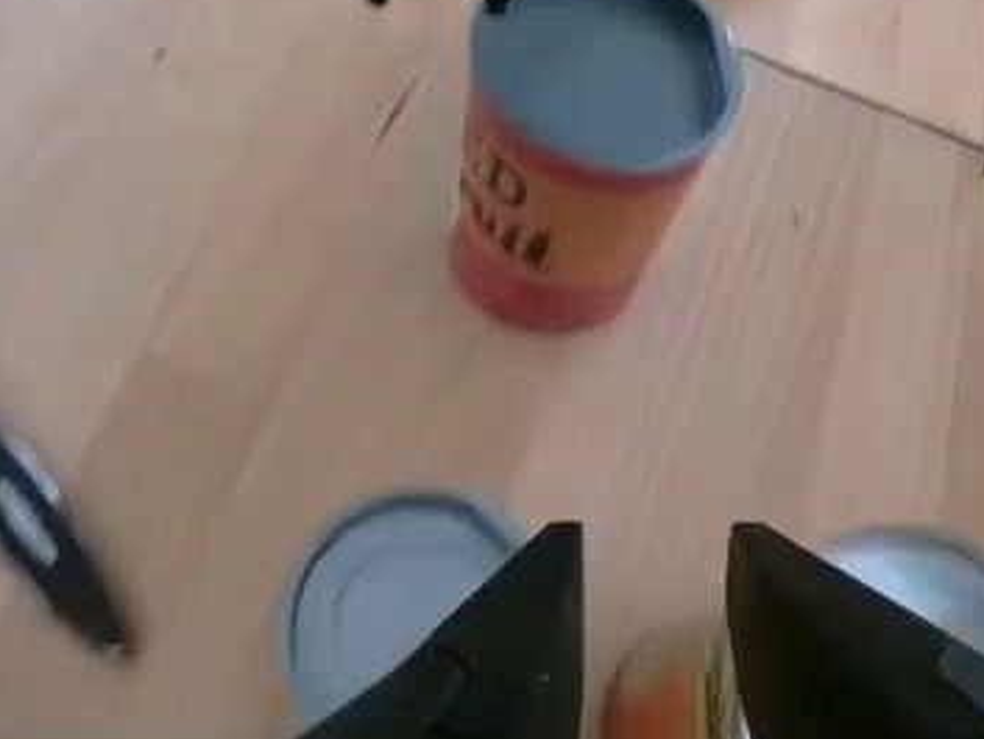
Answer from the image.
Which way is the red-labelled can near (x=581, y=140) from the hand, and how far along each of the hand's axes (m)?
It's 0.007 m left, 0.042 m up and 0.116 m forward.
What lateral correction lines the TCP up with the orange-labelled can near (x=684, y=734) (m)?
Close to 0.013 m right.
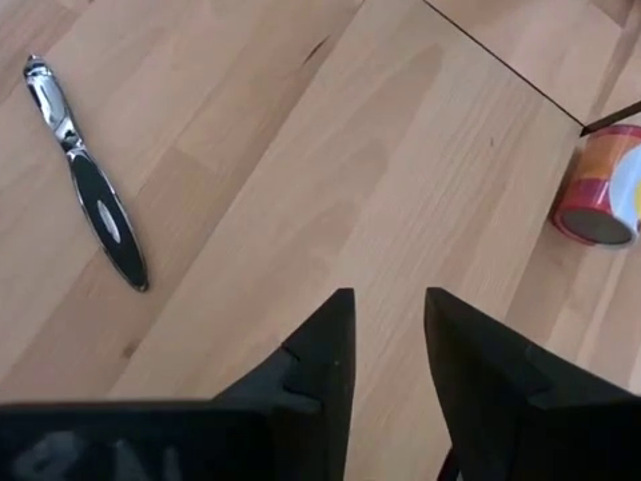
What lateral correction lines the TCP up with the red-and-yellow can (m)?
Close to 0.186 m right.
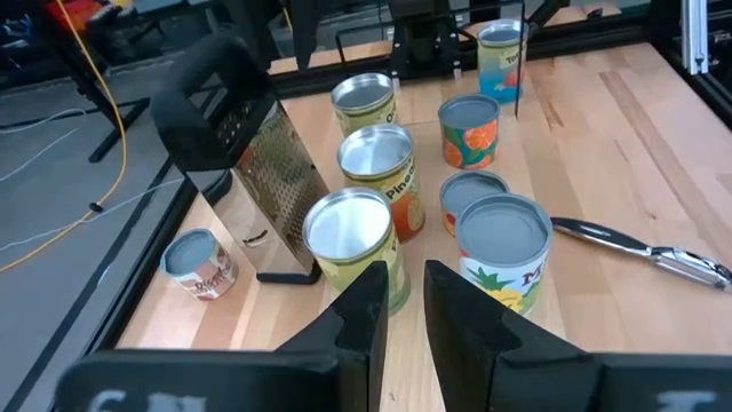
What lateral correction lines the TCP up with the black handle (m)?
Close to 0.149 m left.
